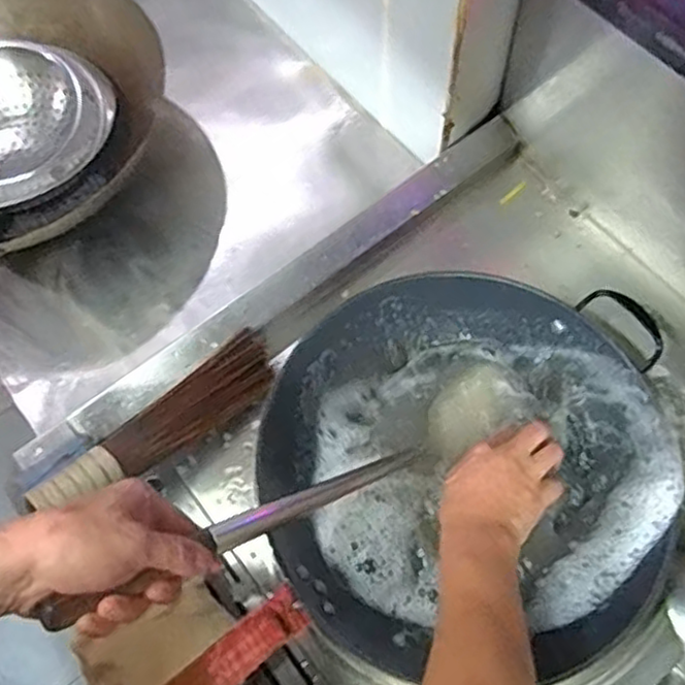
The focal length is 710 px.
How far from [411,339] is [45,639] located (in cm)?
114.3

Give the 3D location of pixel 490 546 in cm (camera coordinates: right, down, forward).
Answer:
(11.9, 16.3, 56.6)

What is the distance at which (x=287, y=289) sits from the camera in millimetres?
811

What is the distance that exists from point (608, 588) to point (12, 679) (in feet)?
4.163

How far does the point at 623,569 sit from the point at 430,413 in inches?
9.04

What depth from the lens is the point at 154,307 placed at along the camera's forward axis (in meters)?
0.885

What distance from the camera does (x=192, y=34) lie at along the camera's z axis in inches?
42.64

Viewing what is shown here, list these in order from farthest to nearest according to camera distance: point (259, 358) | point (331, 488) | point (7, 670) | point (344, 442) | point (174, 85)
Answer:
1. point (7, 670)
2. point (174, 85)
3. point (259, 358)
4. point (344, 442)
5. point (331, 488)

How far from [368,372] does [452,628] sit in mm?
297

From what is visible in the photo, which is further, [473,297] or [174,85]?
[174,85]

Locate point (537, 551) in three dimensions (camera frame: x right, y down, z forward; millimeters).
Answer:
(189, 201, 681)

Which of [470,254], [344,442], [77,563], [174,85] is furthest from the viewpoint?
[174,85]

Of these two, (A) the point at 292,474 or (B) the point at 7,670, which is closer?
(A) the point at 292,474

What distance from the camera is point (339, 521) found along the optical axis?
671mm

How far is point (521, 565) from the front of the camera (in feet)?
2.141

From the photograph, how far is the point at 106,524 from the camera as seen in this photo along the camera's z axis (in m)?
0.457

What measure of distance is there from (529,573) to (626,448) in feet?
0.506

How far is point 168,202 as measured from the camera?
91.6 centimetres

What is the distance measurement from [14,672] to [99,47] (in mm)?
1195

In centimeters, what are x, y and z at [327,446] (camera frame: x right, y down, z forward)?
(-1.4, 10.3, 70.8)

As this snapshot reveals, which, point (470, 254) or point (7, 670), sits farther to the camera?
point (7, 670)

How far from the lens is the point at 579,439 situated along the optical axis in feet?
2.351

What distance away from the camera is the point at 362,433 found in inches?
28.17
